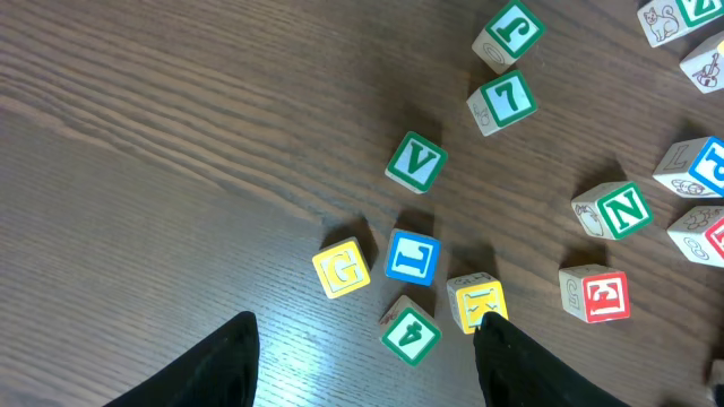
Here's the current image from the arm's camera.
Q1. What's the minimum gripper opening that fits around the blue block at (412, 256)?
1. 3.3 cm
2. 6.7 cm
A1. 1. 3.3 cm

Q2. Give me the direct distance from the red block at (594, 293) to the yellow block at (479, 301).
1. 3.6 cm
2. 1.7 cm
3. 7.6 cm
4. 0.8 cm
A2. 3. 7.6 cm

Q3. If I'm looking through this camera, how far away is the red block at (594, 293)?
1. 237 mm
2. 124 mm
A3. 1. 237 mm

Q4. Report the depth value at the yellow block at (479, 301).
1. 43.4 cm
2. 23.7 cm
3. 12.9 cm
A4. 2. 23.7 cm

